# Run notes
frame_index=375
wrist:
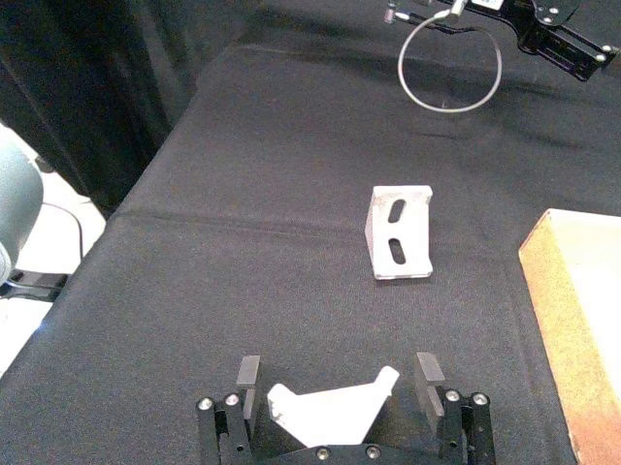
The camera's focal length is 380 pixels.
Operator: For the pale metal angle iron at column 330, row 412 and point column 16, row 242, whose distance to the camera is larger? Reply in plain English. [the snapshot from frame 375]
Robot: I think point column 16, row 242.
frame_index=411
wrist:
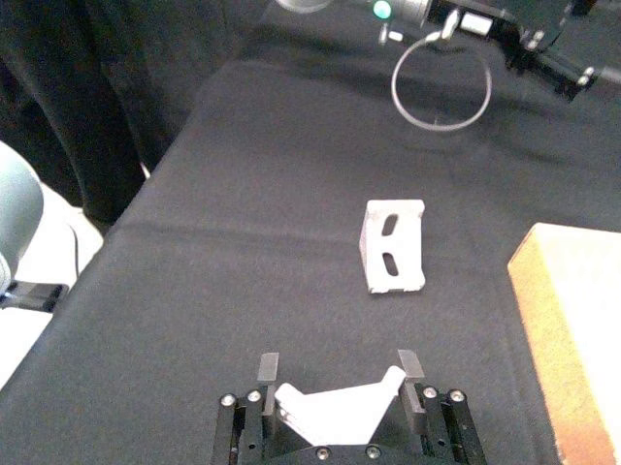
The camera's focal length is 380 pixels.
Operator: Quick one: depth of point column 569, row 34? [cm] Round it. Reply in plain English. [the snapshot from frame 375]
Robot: 25 cm.
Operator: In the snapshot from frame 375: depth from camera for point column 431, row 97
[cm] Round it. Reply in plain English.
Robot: I'd estimate 38 cm.
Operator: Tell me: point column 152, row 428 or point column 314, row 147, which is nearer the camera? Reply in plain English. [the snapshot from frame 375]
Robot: Looks like point column 152, row 428.
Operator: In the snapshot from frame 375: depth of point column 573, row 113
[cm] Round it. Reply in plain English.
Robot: Close to 37 cm.
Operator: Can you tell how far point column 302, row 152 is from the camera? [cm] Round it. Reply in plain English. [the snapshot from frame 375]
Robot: Roughly 31 cm.
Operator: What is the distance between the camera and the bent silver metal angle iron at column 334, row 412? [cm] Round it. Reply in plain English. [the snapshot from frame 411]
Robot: 14 cm.
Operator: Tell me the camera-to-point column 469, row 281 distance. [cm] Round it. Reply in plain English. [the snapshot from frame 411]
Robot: Somewhere near 25 cm.
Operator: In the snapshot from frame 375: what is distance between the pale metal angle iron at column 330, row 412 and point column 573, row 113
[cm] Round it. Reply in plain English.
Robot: About 39 cm apart.
